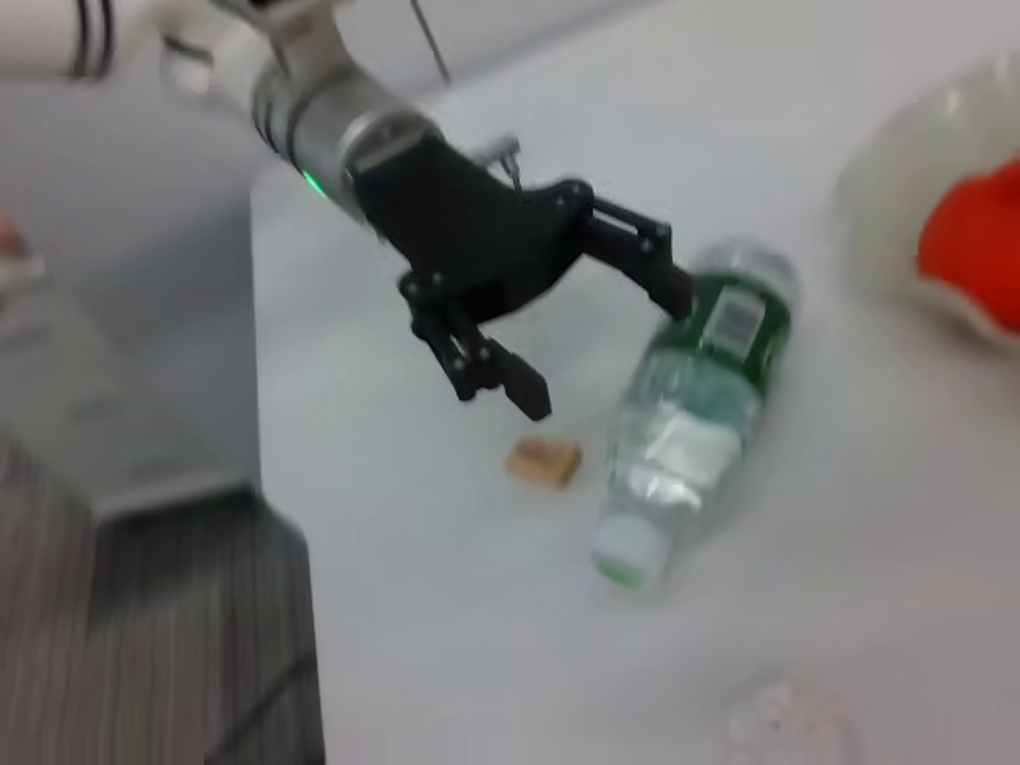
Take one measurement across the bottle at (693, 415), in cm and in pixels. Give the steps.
Actual size ~ 5.7 cm
Edge pixels: (631, 384), (748, 443)
Size in the image = sqrt((748 - 631)**2 + (443 - 384)**2) = 131 px
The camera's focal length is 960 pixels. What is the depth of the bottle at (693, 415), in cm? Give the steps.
Distance from the camera = focal length * actual size / size in the image = 960 * 5.7 / 131 = 41.8 cm
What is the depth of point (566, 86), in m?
0.766
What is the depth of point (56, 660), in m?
1.513
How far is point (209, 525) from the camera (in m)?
1.598
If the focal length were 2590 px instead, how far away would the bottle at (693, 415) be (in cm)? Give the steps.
Distance from the camera = focal length * actual size / size in the image = 2590 * 5.7 / 131 = 112.7 cm
